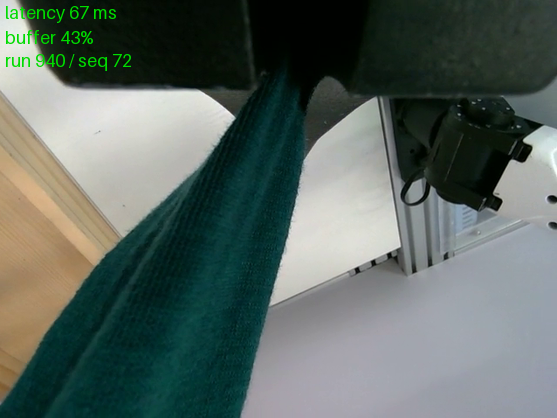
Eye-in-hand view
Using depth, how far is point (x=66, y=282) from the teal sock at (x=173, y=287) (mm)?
423 mm
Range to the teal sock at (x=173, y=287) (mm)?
60 mm
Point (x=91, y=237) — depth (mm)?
332 mm
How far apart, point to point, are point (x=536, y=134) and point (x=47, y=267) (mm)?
491 mm
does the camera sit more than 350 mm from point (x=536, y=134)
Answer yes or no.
no
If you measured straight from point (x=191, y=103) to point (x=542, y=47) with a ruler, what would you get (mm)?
324 mm
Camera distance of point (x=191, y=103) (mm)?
325 mm
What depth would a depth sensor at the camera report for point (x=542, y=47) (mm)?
31 mm
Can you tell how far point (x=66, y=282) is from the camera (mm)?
405 mm
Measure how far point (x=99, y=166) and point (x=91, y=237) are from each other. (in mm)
70 mm
